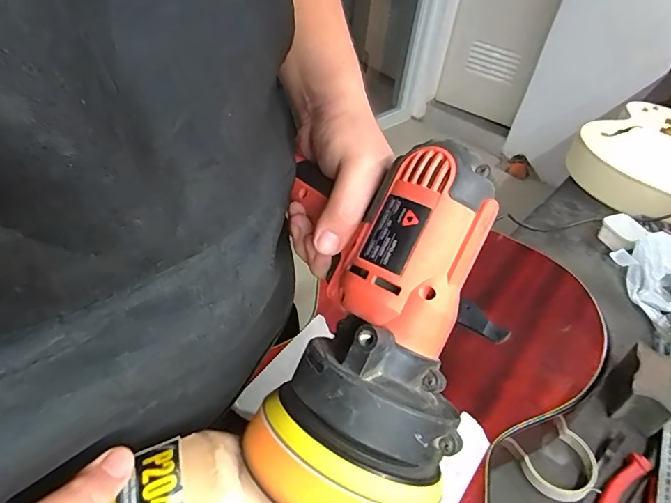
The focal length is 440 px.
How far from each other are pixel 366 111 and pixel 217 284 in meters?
0.178

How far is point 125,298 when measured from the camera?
23.5cm

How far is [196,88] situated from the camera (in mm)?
191

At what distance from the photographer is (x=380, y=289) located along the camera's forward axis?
26.3 centimetres

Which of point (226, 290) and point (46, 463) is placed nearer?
point (46, 463)

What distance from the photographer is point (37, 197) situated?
5.14 inches

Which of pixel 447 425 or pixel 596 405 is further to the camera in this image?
pixel 596 405

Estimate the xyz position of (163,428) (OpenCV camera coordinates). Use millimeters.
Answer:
(-116, 120, 305)

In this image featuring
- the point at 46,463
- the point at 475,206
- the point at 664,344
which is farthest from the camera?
the point at 664,344

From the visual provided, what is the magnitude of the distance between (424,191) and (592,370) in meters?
0.358

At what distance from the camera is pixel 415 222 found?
0.861ft

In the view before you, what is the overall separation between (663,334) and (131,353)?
0.786 m

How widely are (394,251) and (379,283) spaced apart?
0.022m

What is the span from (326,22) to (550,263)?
45.2 cm

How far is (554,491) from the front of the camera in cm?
49.2

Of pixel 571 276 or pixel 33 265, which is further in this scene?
pixel 571 276

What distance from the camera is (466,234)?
0.261 metres

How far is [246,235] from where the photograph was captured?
0.284 metres

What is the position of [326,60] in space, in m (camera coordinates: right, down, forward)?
(-0.006, -0.149, 0.343)

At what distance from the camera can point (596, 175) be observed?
0.990 metres

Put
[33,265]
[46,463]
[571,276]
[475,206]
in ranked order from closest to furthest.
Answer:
[33,265] → [46,463] → [475,206] → [571,276]

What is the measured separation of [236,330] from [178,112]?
132 mm

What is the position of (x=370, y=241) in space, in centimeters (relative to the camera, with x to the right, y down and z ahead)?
(2.3, -0.6, 27.7)
